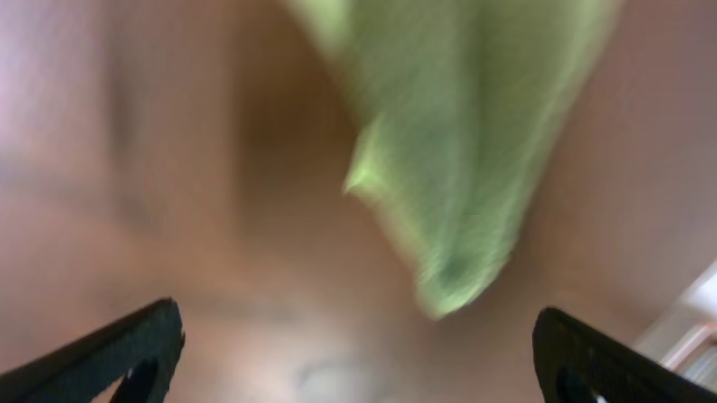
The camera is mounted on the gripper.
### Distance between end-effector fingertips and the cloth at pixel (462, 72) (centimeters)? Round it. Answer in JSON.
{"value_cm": 17}

